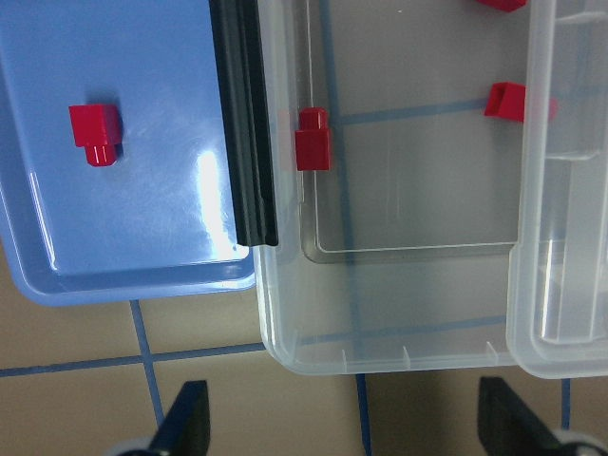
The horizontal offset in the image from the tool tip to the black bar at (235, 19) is 53 millimeters left.
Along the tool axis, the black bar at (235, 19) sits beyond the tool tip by 102 millimeters.
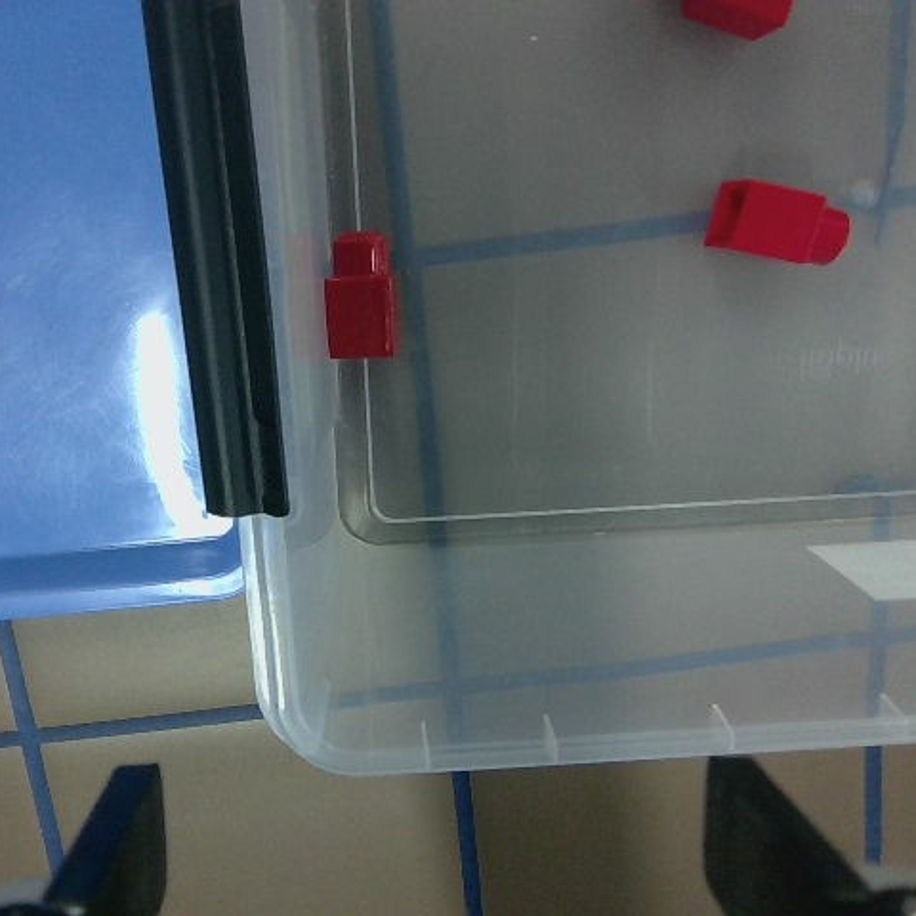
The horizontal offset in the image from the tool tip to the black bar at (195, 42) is 58 millimeters left.
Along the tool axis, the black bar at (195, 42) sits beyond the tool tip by 100 millimeters.
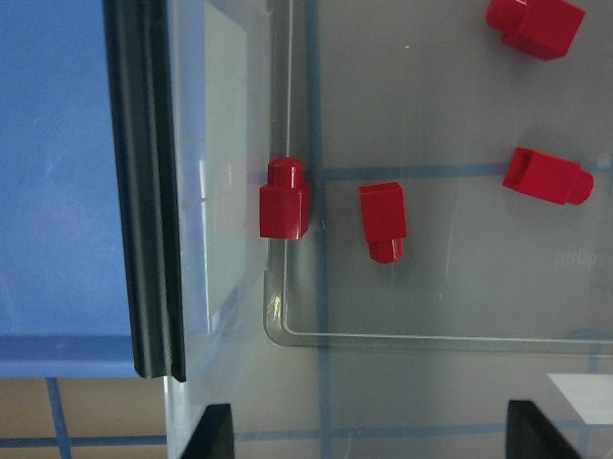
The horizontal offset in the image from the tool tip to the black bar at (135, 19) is 84 millimeters left.
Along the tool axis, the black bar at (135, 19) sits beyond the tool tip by 29 millimeters.
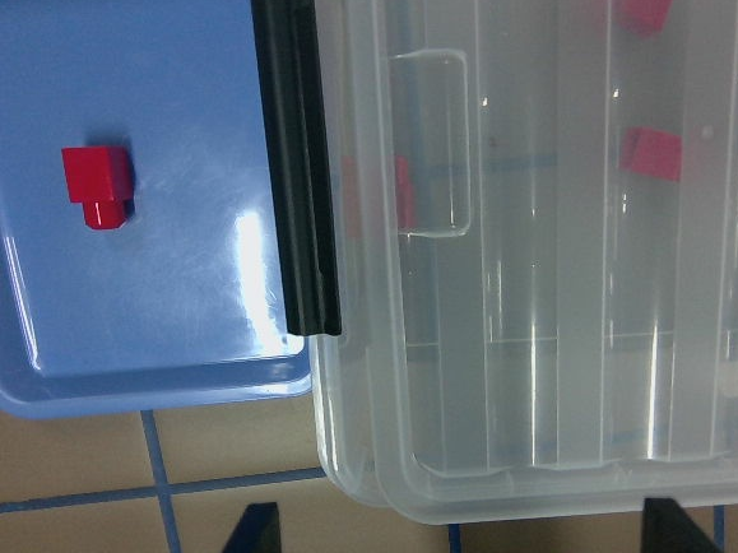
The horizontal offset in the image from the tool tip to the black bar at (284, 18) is 67 millimeters left.
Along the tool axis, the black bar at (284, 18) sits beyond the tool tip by 109 millimeters.
